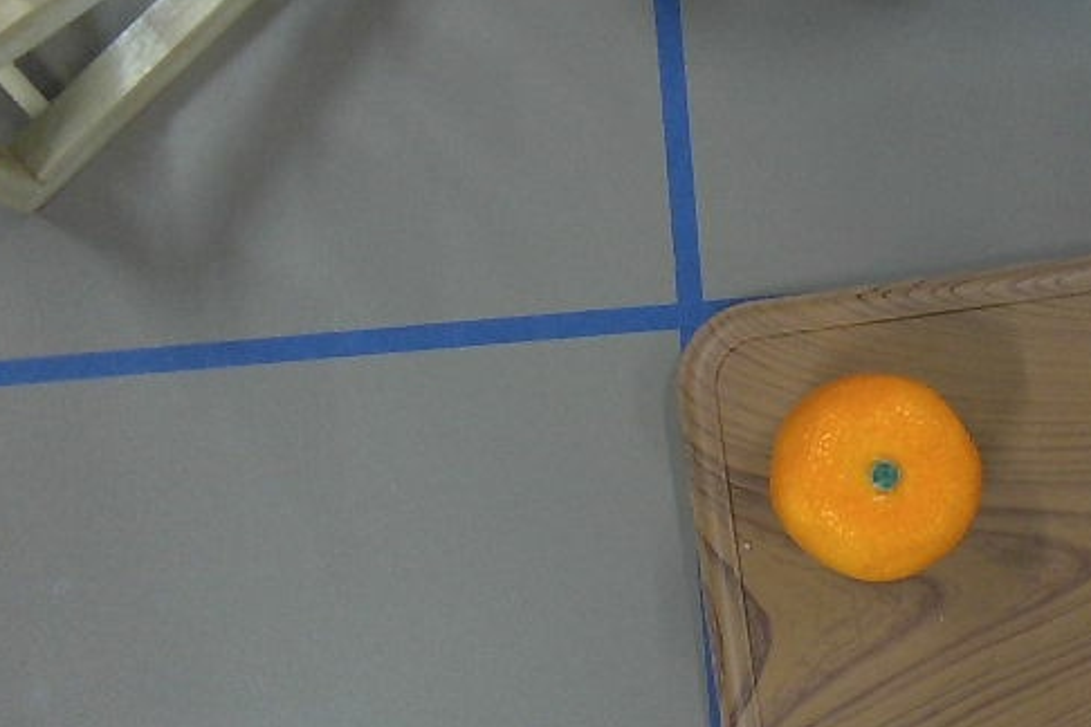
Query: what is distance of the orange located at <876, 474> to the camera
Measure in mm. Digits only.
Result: 342
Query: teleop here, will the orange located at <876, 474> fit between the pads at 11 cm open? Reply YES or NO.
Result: YES
